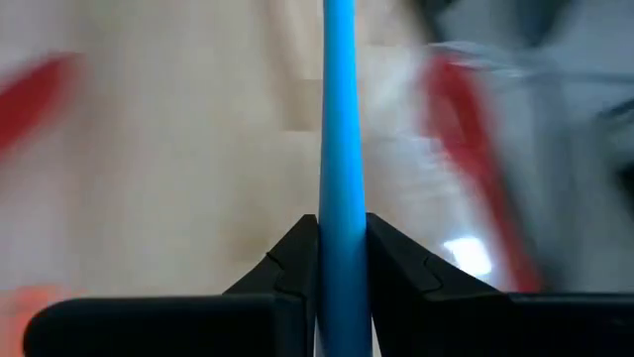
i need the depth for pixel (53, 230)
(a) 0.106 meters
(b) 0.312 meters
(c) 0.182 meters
c
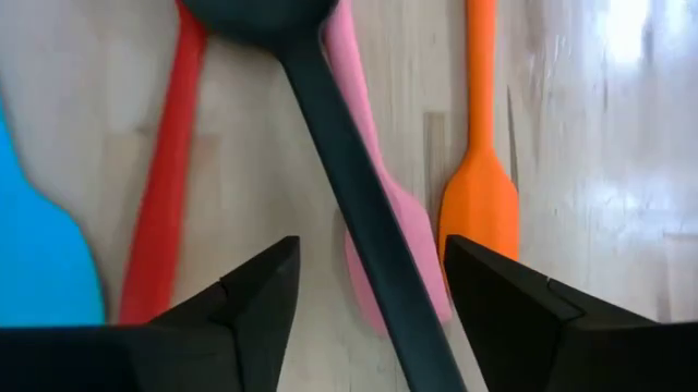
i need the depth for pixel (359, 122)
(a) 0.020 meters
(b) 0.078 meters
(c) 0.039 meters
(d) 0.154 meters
d
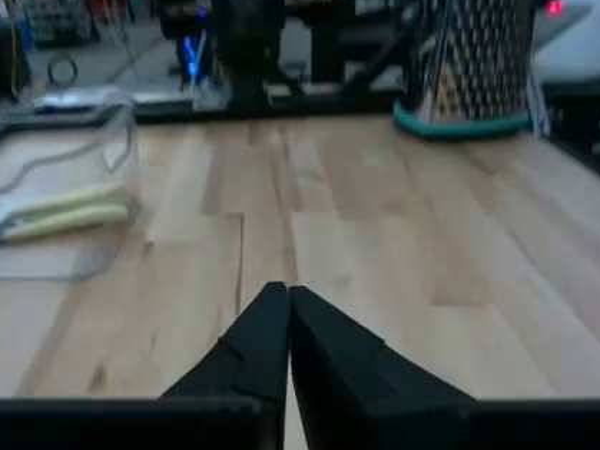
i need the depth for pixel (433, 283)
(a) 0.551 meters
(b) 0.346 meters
b
